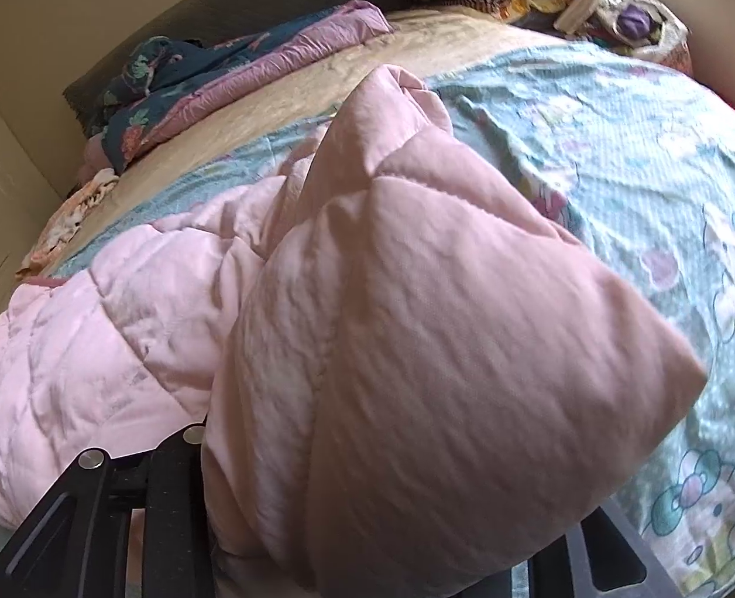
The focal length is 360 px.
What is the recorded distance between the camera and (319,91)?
69.8 centimetres

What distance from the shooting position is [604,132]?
27.1 cm

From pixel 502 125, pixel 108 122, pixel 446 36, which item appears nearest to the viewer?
pixel 502 125

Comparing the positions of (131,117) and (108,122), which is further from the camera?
(108,122)

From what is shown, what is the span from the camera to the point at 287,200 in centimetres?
17.4

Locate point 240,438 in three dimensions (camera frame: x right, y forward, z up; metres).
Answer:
(-0.024, 0.064, -0.028)

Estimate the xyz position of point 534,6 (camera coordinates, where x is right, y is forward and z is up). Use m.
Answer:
(0.769, 1.020, 1.212)

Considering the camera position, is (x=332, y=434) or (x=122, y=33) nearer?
(x=332, y=434)

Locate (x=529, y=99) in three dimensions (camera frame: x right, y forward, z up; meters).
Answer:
(0.207, 0.357, 0.236)

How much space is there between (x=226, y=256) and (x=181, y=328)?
4.1 cm

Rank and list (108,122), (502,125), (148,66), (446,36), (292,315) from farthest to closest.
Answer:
(108,122), (148,66), (446,36), (502,125), (292,315)

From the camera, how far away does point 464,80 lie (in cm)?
46.2

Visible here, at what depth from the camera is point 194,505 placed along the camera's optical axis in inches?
2.24

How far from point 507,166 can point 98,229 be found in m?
0.915

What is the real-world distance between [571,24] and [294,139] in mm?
1405

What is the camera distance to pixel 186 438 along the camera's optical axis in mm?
76

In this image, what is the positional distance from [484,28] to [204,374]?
941mm

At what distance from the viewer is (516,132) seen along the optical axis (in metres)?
0.318

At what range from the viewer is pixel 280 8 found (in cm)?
136.7

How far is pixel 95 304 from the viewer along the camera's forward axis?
0.174m

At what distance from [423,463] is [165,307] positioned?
0.144 meters

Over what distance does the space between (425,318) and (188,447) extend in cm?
6.3

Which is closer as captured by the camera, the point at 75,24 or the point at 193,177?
the point at 193,177
